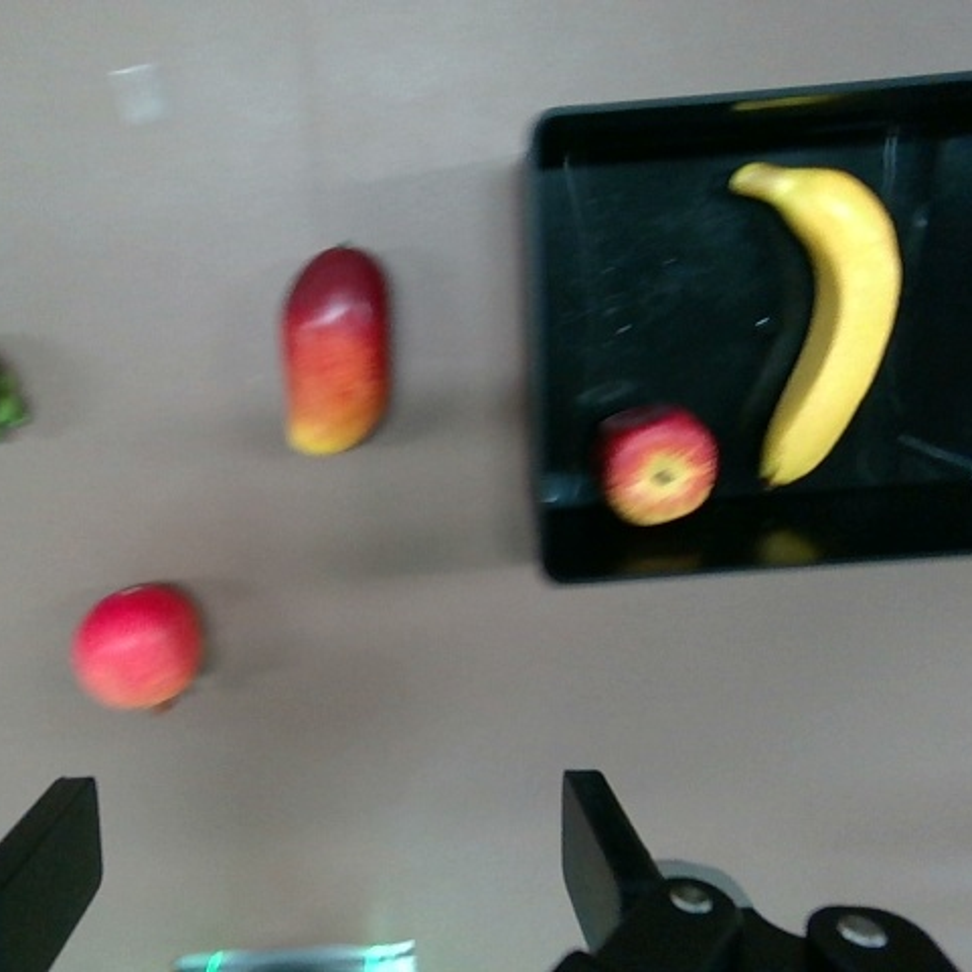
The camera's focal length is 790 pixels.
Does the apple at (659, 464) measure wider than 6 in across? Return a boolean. False
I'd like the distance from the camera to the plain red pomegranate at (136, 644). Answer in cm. Approx. 49 cm.
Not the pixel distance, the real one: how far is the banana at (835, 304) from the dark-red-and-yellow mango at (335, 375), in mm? Approx. 295 mm.
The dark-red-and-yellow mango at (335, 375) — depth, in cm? Approx. 44 cm.
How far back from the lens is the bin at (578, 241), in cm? Approx. 47 cm.
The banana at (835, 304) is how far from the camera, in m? Approx. 0.45 m.
